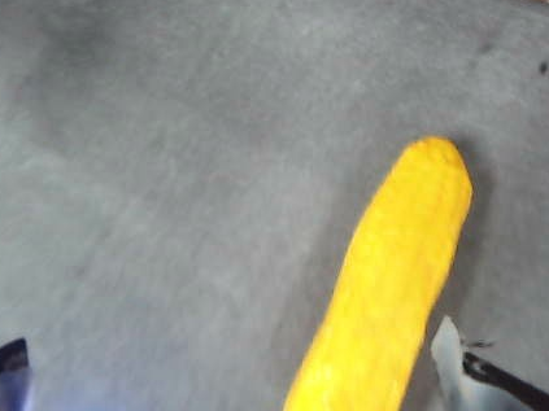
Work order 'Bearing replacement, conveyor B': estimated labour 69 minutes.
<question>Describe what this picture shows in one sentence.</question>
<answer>A long yellow object resembling an ear of corn lies on a plain grey surface, with parts of a gripper visible at the lower edges.</answer>
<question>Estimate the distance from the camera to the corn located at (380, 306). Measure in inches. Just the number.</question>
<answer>8.5</answer>
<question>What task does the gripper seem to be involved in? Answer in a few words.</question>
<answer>Reaching for an object</answer>
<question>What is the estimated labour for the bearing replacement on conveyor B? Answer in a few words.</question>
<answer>69 minutes</answer>
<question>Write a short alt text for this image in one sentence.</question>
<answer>A yellow, corn-like object rests on a grey surface near a gripper.</answer>
